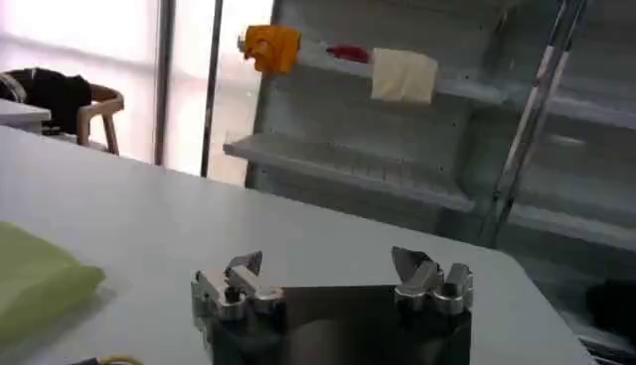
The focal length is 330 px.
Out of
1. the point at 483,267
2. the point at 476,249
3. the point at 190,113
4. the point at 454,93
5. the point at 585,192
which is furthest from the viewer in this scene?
the point at 190,113

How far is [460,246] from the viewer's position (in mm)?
576

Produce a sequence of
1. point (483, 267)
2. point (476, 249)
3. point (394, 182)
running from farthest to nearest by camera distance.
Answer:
1. point (394, 182)
2. point (476, 249)
3. point (483, 267)

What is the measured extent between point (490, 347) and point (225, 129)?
5.647ft

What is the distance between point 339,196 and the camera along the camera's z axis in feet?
5.137

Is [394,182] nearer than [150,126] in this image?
Yes

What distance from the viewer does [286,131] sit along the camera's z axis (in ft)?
5.101

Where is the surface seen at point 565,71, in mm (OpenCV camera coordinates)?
(933, -447, 1244)

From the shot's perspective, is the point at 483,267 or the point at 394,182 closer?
the point at 483,267

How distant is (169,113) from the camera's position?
191.8 cm

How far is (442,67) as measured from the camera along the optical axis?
4.464ft

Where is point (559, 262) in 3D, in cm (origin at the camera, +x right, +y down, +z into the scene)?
(103.8, 32.0, 141.9)

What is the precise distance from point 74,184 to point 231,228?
271 millimetres

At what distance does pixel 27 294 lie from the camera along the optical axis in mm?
251

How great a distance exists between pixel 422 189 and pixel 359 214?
0.470 meters

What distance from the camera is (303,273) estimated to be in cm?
40.7

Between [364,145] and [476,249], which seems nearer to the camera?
[476,249]

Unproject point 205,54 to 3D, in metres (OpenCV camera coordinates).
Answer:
(-0.629, -0.728, 1.767)

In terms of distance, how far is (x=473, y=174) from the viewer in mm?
1377

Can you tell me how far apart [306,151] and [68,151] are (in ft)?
2.681

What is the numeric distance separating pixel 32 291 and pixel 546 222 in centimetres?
125.7

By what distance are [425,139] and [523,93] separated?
1.654 ft

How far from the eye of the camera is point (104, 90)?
1.806 metres
